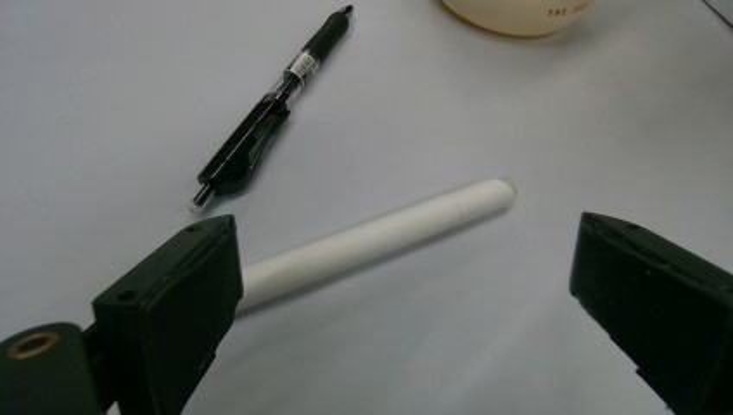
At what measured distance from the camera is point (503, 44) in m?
0.22

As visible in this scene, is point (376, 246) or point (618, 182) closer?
point (376, 246)

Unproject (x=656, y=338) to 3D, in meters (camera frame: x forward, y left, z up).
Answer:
(0.065, -0.050, -0.023)

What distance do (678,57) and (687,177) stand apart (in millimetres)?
105

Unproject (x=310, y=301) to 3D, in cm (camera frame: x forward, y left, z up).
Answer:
(12.8, 1.9, -3.2)

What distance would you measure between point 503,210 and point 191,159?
131mm

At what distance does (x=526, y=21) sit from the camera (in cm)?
20.9

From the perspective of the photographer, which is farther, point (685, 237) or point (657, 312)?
point (685, 237)

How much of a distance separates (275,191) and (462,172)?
8.1 centimetres

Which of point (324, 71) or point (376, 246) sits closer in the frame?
point (376, 246)

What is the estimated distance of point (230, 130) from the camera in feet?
0.54

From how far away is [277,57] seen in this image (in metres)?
0.19

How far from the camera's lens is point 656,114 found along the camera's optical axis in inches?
7.92

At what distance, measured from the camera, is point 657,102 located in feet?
0.68

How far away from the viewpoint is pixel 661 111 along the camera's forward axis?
20.3cm

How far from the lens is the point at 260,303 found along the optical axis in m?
0.13

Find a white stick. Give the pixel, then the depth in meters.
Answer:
[372, 239], 0.133 meters

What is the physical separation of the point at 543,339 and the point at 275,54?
0.18m
